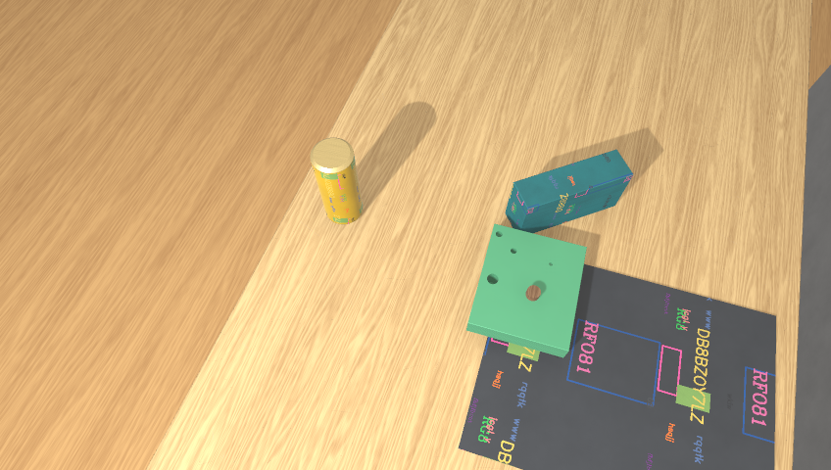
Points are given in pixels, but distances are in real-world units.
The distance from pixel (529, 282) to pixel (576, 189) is 5.2 inches.
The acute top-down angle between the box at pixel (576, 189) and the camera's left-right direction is 20 deg.
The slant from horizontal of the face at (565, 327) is 0 deg.
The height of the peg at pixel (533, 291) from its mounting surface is 0.4 inches.
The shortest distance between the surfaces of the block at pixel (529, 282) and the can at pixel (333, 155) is 7.2 inches.
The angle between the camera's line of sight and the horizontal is 62 deg.
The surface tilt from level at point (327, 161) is 0 deg.
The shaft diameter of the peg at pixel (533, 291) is 0.7 inches.
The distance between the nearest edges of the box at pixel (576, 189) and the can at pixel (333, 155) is 7.9 inches.
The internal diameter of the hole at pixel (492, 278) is 0.6 inches.
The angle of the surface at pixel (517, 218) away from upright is 0 deg.
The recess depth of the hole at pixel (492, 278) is 1.0 inches.
